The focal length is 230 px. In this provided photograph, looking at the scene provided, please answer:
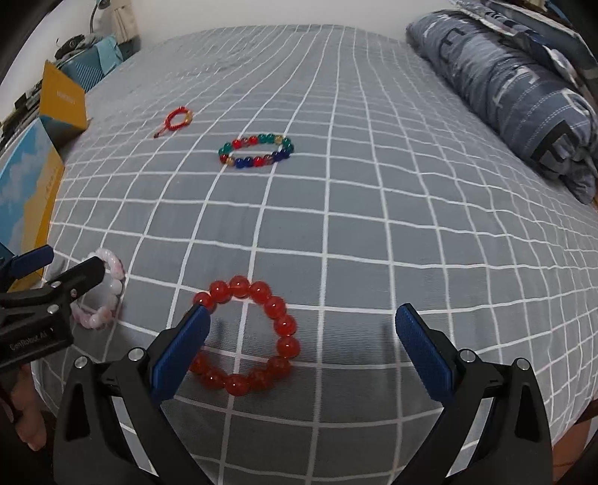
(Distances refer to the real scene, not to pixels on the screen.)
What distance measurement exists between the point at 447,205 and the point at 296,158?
6.20 inches

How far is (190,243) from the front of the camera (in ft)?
0.516

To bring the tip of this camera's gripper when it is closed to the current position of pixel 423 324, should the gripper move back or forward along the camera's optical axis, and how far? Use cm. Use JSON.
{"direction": "back", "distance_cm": 4.0}

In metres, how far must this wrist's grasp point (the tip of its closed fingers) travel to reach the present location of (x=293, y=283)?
0.023

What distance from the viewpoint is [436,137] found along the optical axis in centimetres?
27.2

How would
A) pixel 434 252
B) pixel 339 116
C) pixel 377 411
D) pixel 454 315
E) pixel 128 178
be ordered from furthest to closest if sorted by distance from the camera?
pixel 339 116, pixel 128 178, pixel 434 252, pixel 454 315, pixel 377 411

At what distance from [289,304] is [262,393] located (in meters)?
0.059

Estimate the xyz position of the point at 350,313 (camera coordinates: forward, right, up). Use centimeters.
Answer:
(14.0, 2.8, -4.5)

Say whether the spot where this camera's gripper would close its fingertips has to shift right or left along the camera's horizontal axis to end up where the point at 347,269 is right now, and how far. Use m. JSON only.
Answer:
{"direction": "right", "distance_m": 0.027}

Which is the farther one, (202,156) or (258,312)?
(202,156)

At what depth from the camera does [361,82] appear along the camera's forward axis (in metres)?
0.406

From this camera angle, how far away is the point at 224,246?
159 mm

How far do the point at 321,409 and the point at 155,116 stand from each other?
438mm

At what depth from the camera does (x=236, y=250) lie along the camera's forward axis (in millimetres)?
158

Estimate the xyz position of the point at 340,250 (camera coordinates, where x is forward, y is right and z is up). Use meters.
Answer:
(0.163, 0.025, -0.005)

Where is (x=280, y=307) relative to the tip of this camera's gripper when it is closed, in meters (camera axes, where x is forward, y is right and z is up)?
(0.007, -0.016, -0.003)

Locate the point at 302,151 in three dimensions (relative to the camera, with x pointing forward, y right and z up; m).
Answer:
(0.221, -0.003, 0.093)

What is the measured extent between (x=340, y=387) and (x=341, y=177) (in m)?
0.170

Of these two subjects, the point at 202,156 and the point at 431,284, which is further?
the point at 202,156

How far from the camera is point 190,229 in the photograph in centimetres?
16.4

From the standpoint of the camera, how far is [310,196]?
7.39 inches

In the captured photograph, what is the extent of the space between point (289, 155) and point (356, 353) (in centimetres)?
18.5

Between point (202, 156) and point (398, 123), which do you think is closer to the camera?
point (202, 156)

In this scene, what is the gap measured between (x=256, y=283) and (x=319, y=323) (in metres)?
0.047

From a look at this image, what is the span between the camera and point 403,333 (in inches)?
4.10

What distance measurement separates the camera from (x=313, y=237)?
16.7 cm

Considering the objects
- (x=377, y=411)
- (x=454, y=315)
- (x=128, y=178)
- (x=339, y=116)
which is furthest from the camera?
(x=339, y=116)
